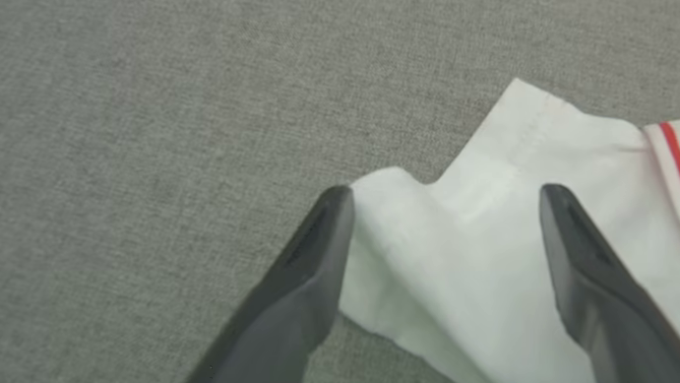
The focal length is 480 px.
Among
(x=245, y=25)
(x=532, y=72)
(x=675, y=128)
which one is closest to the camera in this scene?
(x=675, y=128)

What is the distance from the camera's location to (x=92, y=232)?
15.0 centimetres

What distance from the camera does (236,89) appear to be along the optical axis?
0.542ft

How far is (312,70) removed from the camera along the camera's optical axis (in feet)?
0.543

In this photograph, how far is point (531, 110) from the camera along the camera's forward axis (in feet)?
0.478

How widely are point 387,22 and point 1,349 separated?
0.150 m

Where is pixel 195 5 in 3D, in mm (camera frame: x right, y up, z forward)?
(-53, 69, 185)

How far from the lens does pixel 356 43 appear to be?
169 millimetres

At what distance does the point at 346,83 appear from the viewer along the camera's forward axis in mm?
162

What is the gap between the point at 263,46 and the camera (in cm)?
17.2

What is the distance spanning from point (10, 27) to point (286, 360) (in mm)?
179

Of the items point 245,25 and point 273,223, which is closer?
point 273,223

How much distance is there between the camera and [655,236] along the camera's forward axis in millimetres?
121

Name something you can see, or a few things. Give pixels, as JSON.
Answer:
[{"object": "white sleeve", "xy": [476, 263]}]

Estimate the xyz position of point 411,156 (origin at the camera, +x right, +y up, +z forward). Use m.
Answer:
(0.022, 0.011, 0.148)

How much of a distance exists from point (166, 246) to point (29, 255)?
0.038m

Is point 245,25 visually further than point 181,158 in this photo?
Yes

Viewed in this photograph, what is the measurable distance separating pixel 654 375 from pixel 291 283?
0.181 ft
